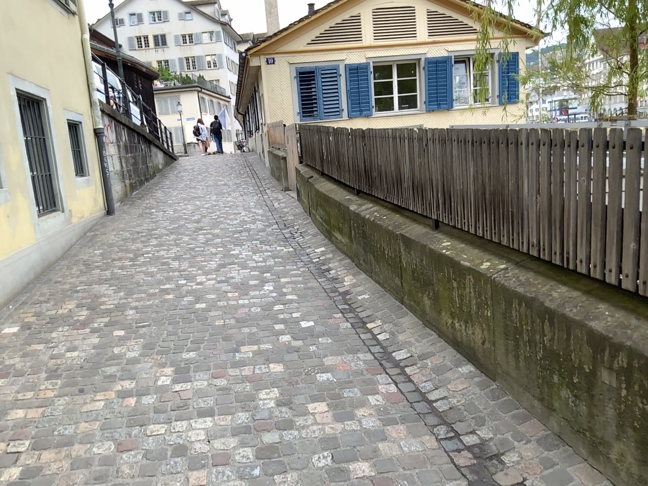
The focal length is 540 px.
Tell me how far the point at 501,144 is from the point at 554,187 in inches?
17.2

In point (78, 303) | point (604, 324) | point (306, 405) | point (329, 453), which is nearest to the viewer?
point (604, 324)

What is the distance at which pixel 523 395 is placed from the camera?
2514 millimetres

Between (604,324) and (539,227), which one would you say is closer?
(604,324)

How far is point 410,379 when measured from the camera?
292 centimetres

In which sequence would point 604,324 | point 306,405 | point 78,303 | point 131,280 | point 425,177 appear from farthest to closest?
point 131,280
point 78,303
point 425,177
point 306,405
point 604,324

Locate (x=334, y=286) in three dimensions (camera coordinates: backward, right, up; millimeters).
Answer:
(-4508, 131, -358)

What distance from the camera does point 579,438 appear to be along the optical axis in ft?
7.12

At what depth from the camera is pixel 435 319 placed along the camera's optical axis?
336cm

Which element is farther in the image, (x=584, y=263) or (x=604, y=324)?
(x=584, y=263)

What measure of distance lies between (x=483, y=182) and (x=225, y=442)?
182 cm

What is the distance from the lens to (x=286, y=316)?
392 cm

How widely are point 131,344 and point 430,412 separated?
199cm

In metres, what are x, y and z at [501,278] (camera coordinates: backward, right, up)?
(-2.56, 0.87, -0.17)

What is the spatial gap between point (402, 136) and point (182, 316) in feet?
6.83

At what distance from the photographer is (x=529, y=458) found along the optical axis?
220cm

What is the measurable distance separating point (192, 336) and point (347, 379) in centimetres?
120

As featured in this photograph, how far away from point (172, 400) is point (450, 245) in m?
1.76

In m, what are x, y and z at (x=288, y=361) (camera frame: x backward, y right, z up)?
(-3.21, -0.18, -0.71)

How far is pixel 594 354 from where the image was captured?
1996 millimetres

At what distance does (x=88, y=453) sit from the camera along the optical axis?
2371 mm

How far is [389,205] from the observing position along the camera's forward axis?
4301 mm

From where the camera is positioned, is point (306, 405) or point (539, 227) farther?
point (306, 405)
